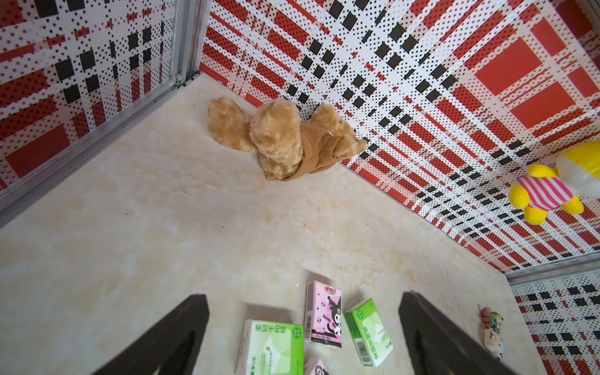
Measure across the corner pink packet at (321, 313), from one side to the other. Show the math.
Real size ≈ 5.5 cm
Opposite edges: (305, 313), (341, 314)
Size in pixels = √((341 − 305)² + (314 − 313)²) = 36 px
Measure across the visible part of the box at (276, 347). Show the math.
Real size ≈ 7.8 cm
Opposite edges: (240, 347), (303, 347)
Size in pixels = 303 − 240 = 63 px
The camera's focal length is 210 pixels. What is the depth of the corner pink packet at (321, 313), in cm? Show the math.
Distance from the camera = focal length × real size ÷ size in pixels = 210 × 5.5 ÷ 36 = 32.1 cm
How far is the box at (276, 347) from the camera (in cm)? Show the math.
Distance from the camera = focal length × real size ÷ size in pixels = 210 × 7.8 ÷ 63 = 26.0 cm
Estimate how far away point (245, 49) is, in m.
0.448
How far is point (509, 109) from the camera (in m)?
0.427
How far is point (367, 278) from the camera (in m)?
0.410
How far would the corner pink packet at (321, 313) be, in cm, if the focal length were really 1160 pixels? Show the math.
Distance from the camera = focal length × real size ÷ size in pixels = 1160 × 5.5 ÷ 36 = 177.2 cm
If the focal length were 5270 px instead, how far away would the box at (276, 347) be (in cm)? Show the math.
Distance from the camera = focal length × real size ÷ size in pixels = 5270 × 7.8 ÷ 63 = 652.5 cm
